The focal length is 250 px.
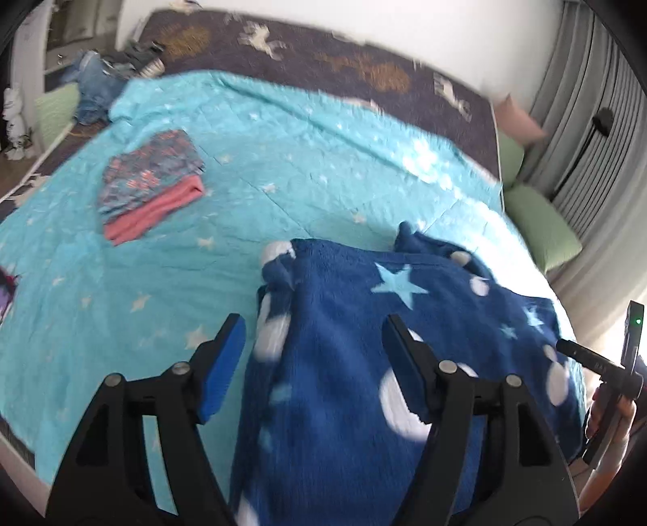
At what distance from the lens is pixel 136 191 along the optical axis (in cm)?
30.9

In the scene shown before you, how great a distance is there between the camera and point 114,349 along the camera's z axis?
0.178 meters

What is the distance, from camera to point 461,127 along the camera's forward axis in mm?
883

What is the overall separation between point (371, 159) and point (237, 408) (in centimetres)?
71.6

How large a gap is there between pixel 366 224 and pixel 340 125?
19.76 inches

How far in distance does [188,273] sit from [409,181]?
48.0cm

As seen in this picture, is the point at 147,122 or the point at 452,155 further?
the point at 452,155

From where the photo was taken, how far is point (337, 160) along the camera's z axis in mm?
481

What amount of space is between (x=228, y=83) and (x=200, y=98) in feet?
0.386

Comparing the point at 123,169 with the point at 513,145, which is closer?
the point at 123,169

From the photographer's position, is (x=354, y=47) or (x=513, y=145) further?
(x=513, y=145)

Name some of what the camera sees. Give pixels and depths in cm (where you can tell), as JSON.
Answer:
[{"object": "black handle", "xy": [607, 376]}, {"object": "teal star quilt", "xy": [121, 283], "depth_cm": 23.5}, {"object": "pink band", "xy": [156, 211]}, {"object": "navy fleece garment", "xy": [364, 324]}]

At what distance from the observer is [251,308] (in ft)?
0.695

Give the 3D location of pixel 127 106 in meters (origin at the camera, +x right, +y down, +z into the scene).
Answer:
(-0.609, -0.494, 0.529)

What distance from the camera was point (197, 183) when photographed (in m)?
0.337

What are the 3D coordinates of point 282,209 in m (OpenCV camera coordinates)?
(-0.041, -0.062, 0.319)

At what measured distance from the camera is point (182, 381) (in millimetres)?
64

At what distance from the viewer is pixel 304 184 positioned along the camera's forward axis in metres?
0.373
